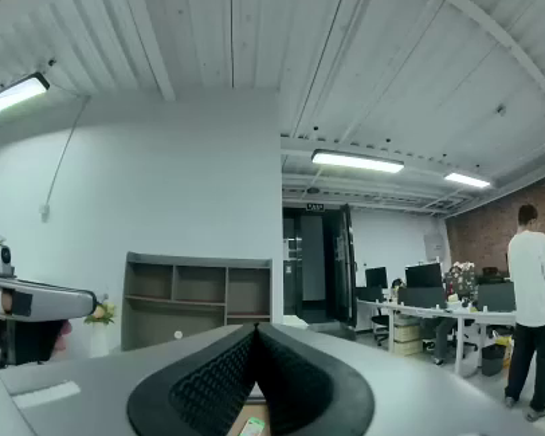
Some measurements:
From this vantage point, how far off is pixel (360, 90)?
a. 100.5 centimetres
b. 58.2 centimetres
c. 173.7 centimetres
c
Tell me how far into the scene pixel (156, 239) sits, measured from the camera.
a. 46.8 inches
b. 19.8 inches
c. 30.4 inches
a
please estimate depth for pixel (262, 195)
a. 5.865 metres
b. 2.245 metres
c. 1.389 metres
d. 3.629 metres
c
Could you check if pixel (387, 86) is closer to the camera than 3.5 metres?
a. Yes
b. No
a
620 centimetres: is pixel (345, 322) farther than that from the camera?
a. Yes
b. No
b
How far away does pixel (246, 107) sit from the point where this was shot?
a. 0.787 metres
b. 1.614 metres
b
